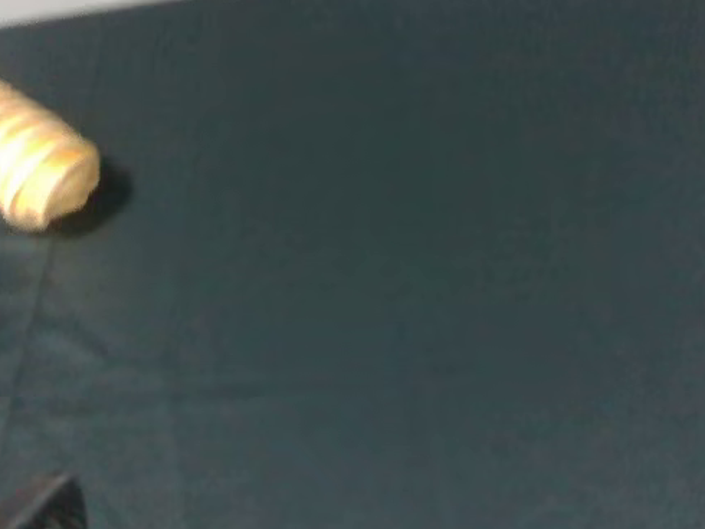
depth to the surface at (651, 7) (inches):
23
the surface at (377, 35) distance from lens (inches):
24
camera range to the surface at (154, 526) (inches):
16
